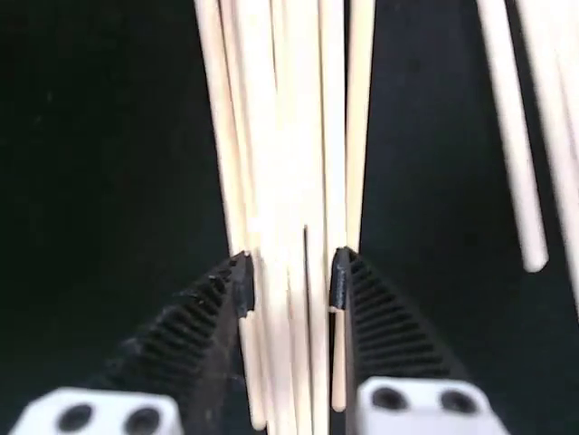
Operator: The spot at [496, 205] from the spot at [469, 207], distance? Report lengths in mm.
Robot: Approximately 8 mm
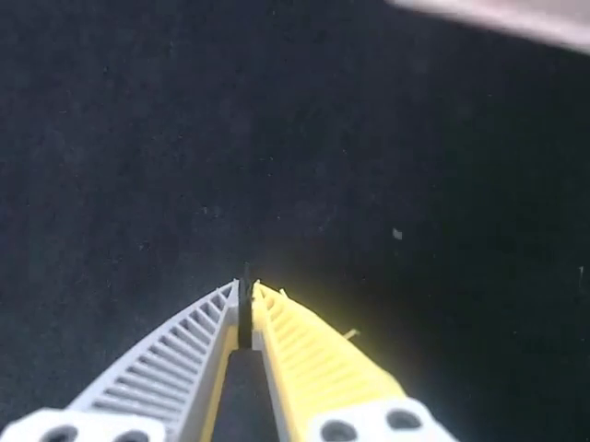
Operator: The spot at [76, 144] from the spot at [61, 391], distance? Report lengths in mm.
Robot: Approximately 104 mm
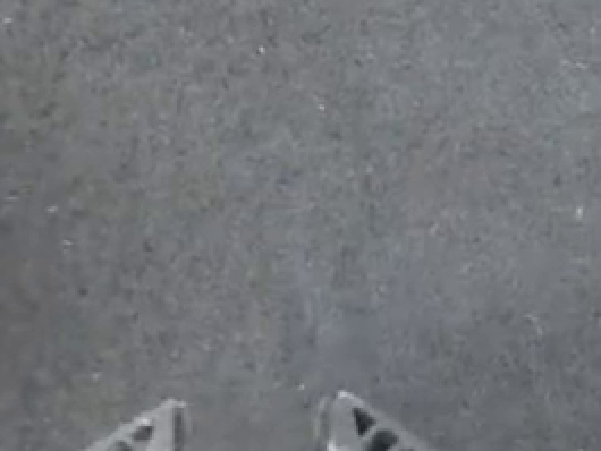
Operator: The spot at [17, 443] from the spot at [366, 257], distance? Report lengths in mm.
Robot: Approximately 66 mm
